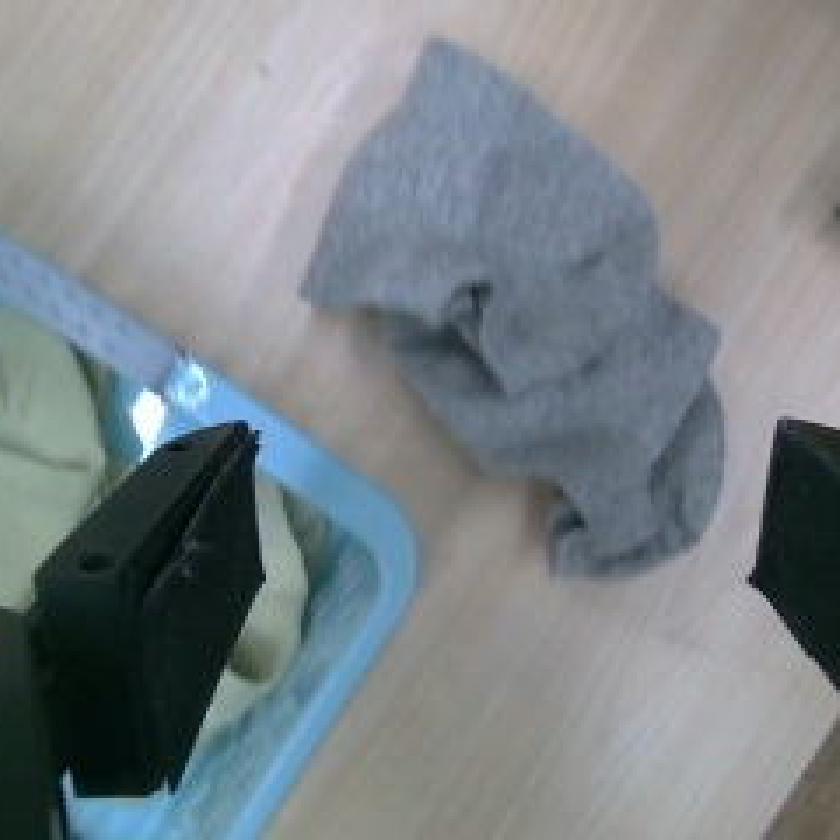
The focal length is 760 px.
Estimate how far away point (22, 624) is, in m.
0.066
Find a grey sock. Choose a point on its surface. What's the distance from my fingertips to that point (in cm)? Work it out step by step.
Where the fingertips would meet: at (502, 470), depth ≈ 11.4 cm
Grey sock: at (491, 236), depth ≈ 23.6 cm
Ahead = object depth − fingertip depth = 23.6 − 11.4 = 12.2 cm
Right of the fingertips ≈ 0.7 cm
Down from the fingertips ≈ -6.5 cm
Total distance = √(ahead² + right² + down²) = √(12.2² + 0.7² + (-6.5)²) = 13.8 cm
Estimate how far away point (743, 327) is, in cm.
25.3
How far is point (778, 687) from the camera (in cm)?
26.3
